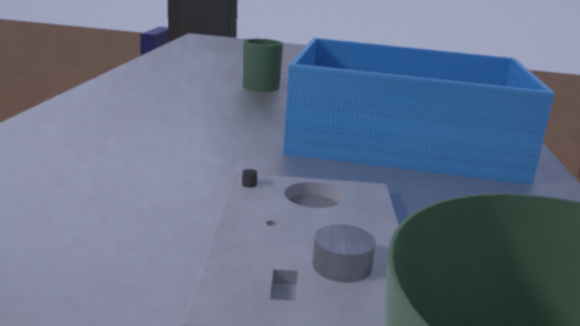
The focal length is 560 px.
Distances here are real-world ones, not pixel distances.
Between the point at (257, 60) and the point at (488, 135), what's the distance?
35 cm
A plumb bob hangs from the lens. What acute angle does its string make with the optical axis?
68 degrees
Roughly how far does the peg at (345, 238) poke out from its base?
2 cm
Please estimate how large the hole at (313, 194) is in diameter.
5 cm
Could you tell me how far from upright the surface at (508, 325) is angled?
13 degrees
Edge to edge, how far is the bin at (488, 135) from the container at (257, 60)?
8 cm
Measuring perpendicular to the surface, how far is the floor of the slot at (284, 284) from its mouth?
1 cm
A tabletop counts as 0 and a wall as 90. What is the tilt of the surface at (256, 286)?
0 degrees
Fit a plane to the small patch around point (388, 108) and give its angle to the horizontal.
90 degrees
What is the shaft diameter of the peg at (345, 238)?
4 cm
